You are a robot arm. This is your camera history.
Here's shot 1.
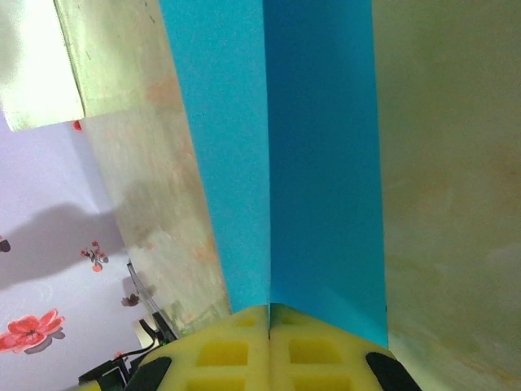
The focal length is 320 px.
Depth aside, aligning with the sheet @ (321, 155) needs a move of 1 inch to the right and 2 inches up.
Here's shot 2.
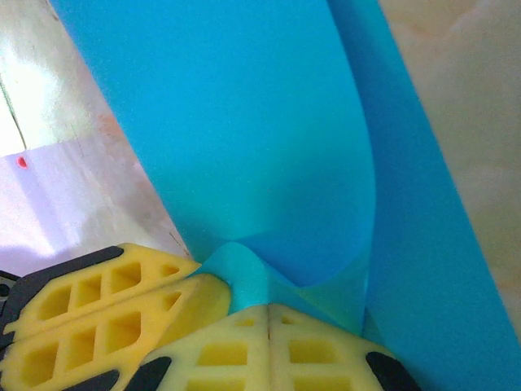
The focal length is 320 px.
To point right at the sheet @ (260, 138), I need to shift 0 inches to the left and 2 inches up.
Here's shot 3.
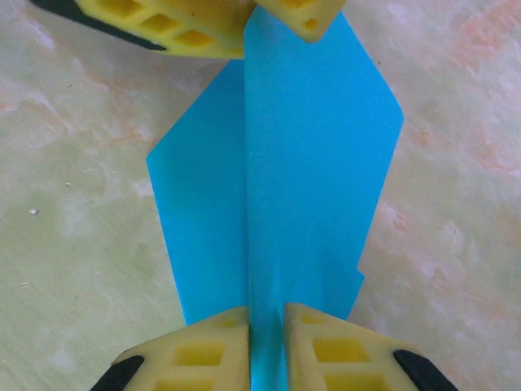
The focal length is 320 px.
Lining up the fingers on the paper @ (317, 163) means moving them 1 inch to the right and 1 inch up.
